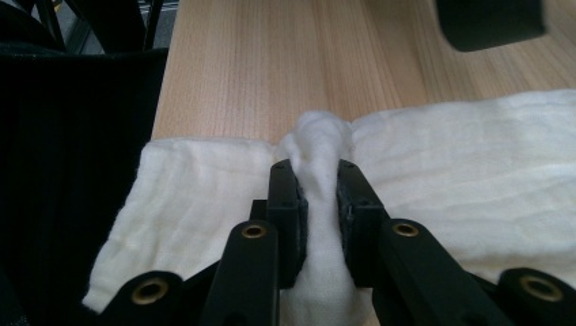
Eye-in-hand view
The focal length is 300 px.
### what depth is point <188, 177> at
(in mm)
96 millimetres

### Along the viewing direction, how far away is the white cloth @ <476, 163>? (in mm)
116 millimetres

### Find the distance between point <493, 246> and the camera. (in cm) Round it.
10 centimetres

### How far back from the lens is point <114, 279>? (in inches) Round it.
3 inches

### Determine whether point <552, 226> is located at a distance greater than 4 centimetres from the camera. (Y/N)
Y

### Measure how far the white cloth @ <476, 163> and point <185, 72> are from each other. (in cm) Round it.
14 centimetres

